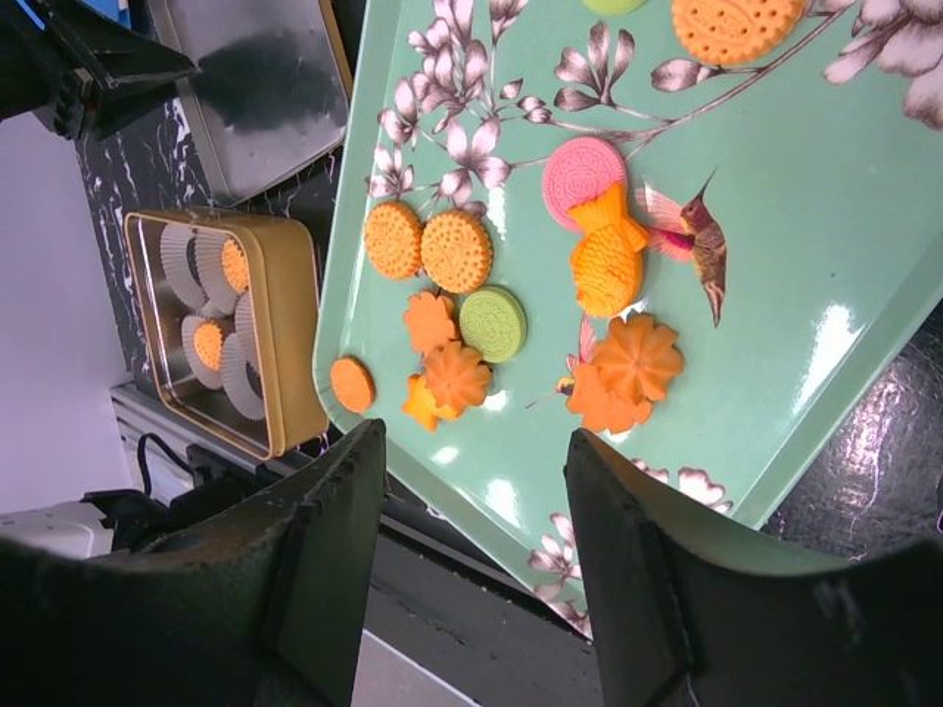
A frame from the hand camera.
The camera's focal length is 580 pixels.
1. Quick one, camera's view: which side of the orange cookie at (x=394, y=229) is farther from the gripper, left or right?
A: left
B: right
A: left
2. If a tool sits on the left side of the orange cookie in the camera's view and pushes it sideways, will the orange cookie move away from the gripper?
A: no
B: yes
A: no
